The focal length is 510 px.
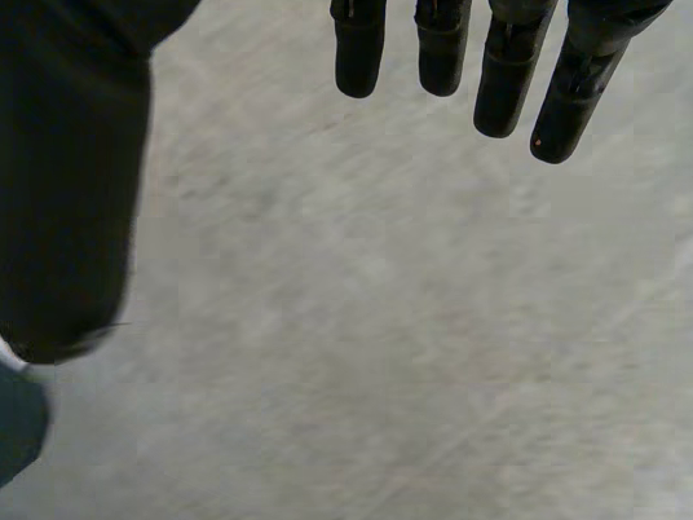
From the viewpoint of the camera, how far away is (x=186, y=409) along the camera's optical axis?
2.190ft

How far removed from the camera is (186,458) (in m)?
0.693

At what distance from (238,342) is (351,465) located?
270mm

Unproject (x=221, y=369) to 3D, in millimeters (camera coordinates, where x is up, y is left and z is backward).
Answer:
(-143, 163, -659)

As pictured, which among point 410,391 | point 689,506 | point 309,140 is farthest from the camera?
point 689,506

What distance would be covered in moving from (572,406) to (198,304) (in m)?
0.602

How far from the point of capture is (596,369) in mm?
795

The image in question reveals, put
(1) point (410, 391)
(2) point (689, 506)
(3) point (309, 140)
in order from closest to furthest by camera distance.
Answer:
(3) point (309, 140)
(1) point (410, 391)
(2) point (689, 506)

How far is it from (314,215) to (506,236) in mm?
260

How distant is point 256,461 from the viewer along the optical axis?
0.717 m

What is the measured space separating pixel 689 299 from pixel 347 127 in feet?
1.988

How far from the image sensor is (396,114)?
0.600 m

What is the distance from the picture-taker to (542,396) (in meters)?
0.789

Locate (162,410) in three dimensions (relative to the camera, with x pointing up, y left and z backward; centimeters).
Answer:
(-19.9, 24.3, -66.1)

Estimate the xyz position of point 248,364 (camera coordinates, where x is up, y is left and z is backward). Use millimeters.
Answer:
(-137, 128, -665)

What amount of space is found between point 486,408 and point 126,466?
0.526 metres

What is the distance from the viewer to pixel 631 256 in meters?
0.739

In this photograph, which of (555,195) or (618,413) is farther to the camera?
(618,413)

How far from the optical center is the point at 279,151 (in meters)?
0.587

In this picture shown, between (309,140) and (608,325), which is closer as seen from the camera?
(309,140)

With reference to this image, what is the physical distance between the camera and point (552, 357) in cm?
76.7

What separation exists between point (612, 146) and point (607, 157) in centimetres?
1.4
